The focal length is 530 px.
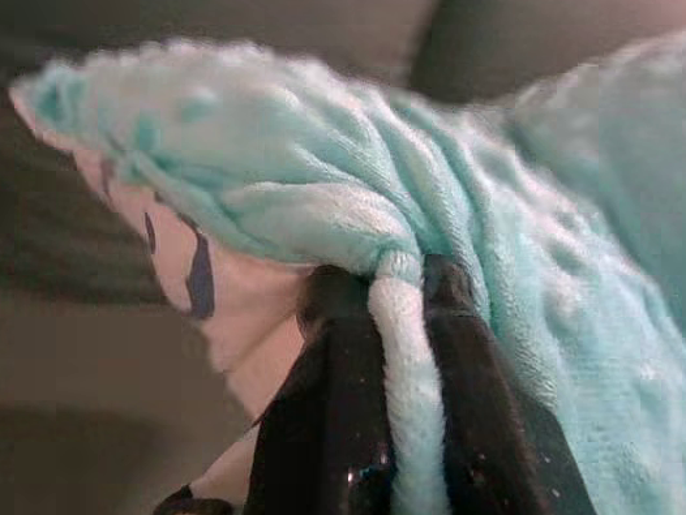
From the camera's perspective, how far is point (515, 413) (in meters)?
0.062

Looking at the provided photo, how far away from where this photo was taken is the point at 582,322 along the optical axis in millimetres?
100

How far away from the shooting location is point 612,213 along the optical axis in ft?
0.472

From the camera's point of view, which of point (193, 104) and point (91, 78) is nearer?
point (193, 104)

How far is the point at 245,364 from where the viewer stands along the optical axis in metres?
0.133

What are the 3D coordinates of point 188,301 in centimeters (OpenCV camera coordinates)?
(-3.9, 1.1, 13.6)

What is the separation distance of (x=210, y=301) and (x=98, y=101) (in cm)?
6.4

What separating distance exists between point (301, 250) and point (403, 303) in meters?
0.030

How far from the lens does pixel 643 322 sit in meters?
0.108

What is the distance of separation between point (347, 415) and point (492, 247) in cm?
5.4

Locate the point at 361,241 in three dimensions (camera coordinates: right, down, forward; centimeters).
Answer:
(0.3, -0.3, 9.0)

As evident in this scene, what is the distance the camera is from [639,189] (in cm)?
14.4

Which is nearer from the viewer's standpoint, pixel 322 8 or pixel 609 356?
pixel 609 356

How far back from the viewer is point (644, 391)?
9.6 centimetres

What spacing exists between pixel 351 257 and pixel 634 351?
5.9 centimetres

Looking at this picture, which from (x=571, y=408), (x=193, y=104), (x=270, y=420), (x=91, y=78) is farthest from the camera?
(x=91, y=78)

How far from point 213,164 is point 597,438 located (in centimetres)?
9.1

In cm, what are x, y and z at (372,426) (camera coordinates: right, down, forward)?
(0.3, 2.0, 6.1)

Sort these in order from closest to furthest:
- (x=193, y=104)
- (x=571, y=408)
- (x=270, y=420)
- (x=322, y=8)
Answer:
(x=270, y=420) → (x=571, y=408) → (x=193, y=104) → (x=322, y=8)

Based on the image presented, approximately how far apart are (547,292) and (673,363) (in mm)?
32

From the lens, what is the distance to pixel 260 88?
0.117 meters

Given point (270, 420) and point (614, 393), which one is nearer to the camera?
point (270, 420)

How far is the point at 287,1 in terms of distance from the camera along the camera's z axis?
48.7 centimetres
